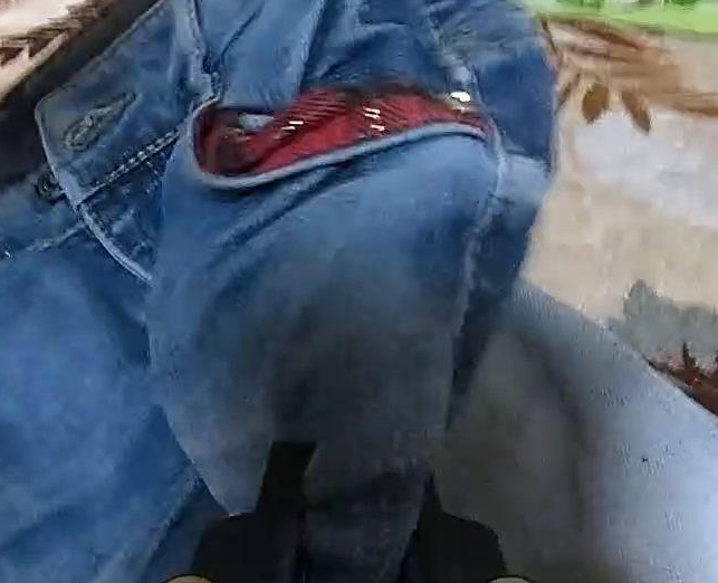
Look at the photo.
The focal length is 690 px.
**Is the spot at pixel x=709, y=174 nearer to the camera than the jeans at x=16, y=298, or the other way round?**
the jeans at x=16, y=298

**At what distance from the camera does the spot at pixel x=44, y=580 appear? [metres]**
0.142 metres

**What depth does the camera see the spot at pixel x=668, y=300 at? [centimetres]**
20.0 centimetres

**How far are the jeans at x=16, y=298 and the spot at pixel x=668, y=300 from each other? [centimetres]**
20.1 centimetres

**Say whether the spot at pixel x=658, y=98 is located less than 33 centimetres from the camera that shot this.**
yes

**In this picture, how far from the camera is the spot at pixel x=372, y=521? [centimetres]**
10.6 centimetres

